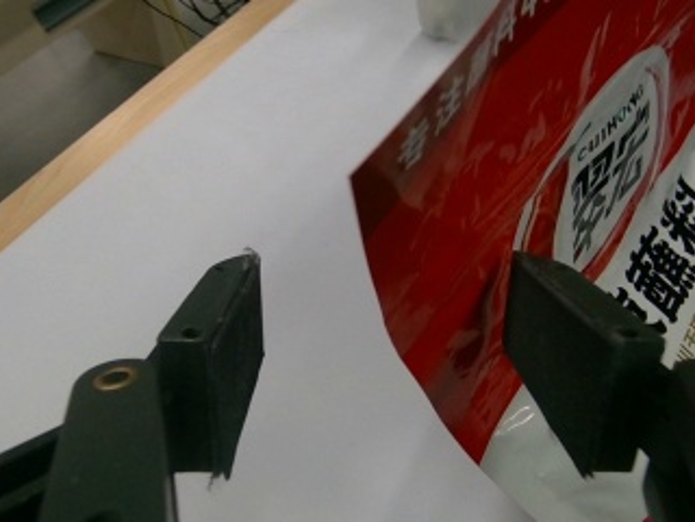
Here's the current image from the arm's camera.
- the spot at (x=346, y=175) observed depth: 32 centimeters
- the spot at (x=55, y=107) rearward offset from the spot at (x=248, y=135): 126 centimeters
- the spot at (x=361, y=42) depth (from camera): 42 centimeters
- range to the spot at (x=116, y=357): 27 centimeters
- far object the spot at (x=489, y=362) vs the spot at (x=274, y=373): the spot at (x=274, y=373)
